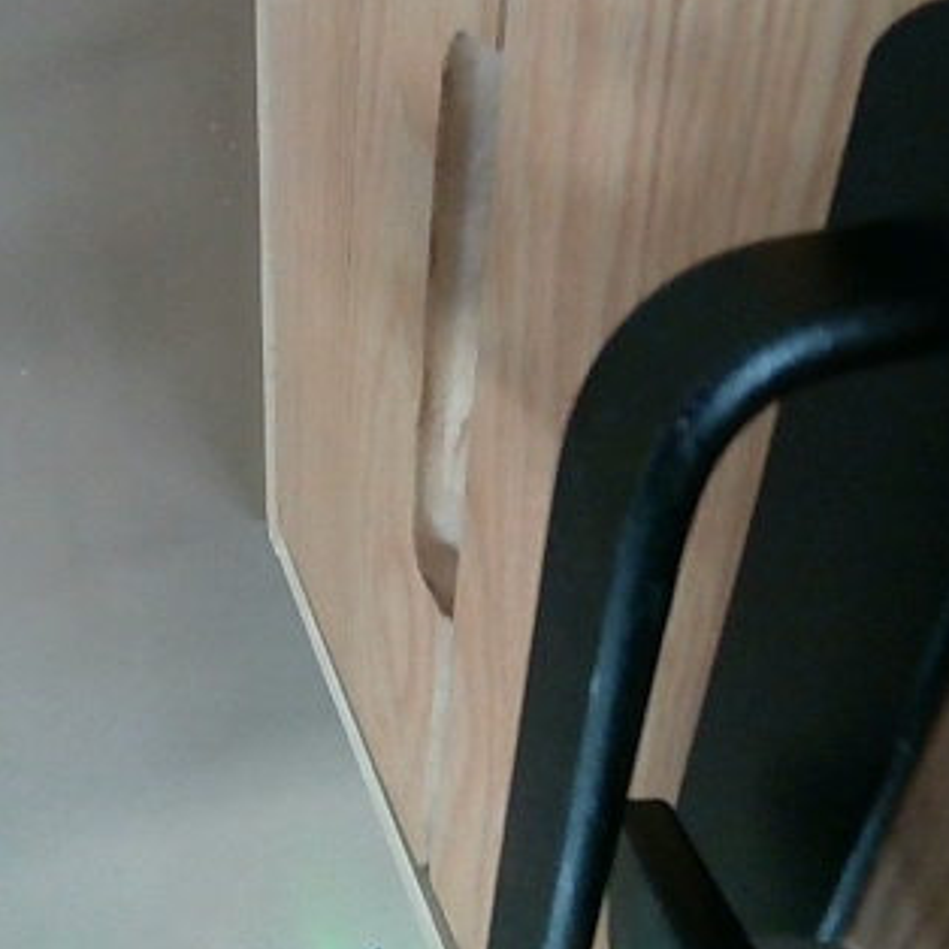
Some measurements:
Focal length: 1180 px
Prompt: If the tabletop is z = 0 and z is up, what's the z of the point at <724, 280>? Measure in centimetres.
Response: 25.5

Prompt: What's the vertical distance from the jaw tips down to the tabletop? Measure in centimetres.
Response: 22.3

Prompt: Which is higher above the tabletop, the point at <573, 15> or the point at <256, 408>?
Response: point at <573, 15>

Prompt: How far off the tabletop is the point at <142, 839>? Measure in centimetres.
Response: 0.0

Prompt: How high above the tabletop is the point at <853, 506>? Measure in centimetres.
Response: 25.8

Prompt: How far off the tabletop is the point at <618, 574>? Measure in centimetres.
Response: 26.4

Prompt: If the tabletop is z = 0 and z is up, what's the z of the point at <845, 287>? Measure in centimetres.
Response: 26.1

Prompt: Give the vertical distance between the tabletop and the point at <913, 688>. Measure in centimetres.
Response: 27.2

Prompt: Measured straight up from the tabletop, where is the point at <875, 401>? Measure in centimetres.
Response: 25.7

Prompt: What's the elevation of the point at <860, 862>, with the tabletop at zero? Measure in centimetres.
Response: 27.3

